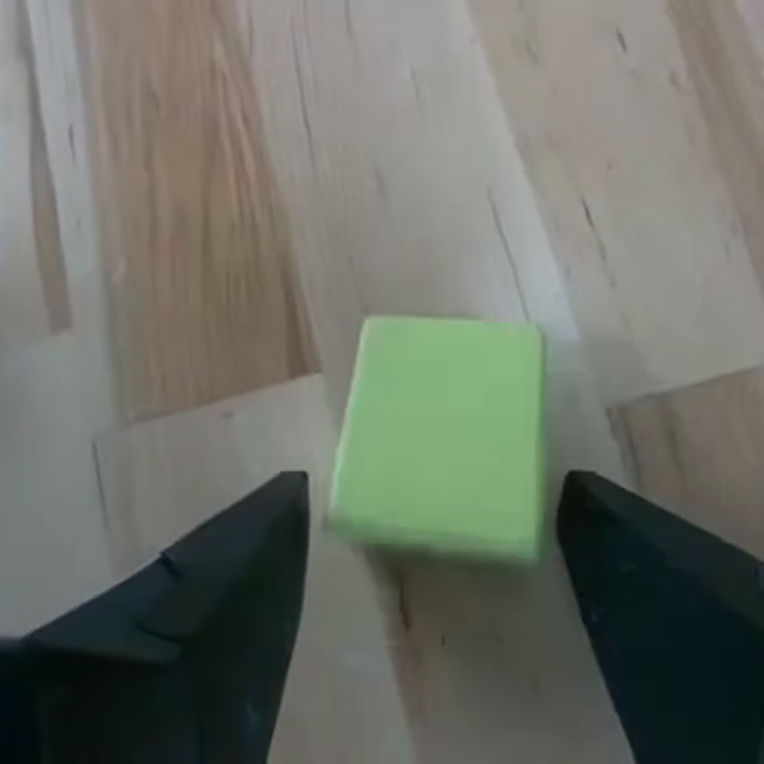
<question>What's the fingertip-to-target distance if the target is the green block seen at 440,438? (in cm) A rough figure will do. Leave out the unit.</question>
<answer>2</answer>
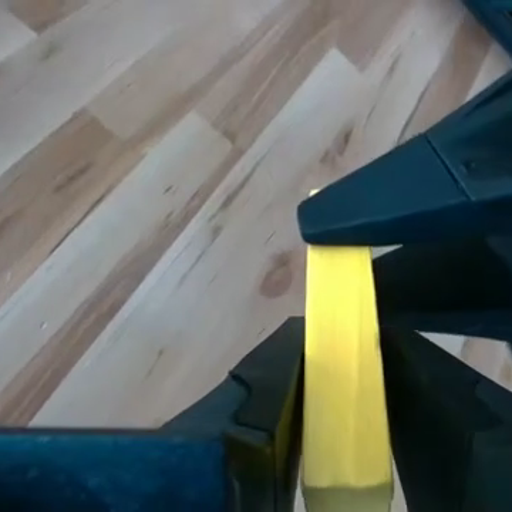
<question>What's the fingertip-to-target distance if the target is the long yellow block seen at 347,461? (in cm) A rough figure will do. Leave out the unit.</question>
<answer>4</answer>
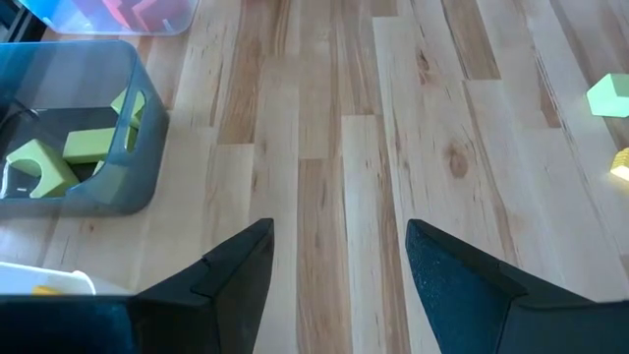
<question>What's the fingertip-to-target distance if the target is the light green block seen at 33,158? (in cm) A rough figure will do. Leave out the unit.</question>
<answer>32</answer>
